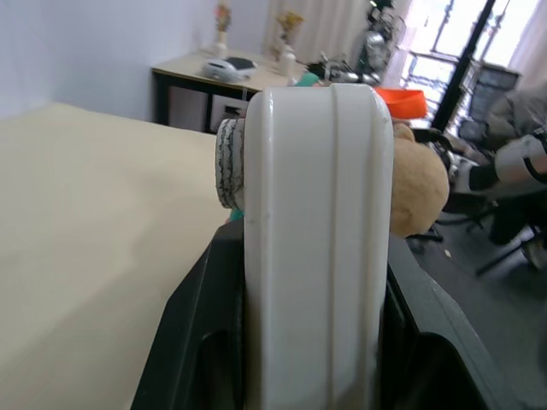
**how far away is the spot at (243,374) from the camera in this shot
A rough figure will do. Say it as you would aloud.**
six centimetres

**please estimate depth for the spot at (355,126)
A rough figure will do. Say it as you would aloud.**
six centimetres

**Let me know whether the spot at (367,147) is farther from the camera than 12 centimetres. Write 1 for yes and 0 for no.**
0

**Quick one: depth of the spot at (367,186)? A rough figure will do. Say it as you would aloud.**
six centimetres

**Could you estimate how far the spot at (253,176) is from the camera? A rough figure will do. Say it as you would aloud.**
six centimetres

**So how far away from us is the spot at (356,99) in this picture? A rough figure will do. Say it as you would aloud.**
six centimetres

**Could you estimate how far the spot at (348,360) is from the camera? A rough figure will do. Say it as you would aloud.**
six centimetres

